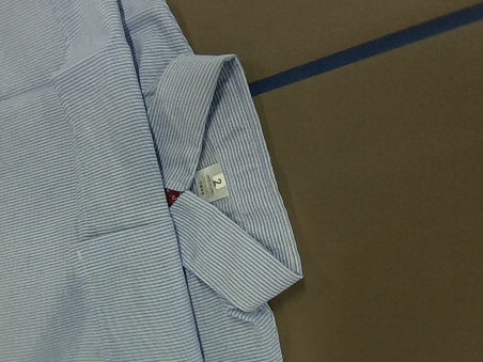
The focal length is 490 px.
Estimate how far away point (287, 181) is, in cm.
33.5
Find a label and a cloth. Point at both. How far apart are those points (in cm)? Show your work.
Label: at (211, 181), depth ≈ 34.6 cm
Cloth: at (100, 328), depth ≈ 37.5 cm
Offset in the image plane ≈ 13.8 cm
Depth offset = 37.5 - 34.6 = 2.9 cm
Distance = sqrt(offset in the image plane^2 + depth offset^2) = sqrt(13.8^2 + 2.9^2) = 14.1 cm
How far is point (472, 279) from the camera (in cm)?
29.7
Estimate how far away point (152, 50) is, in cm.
36.8
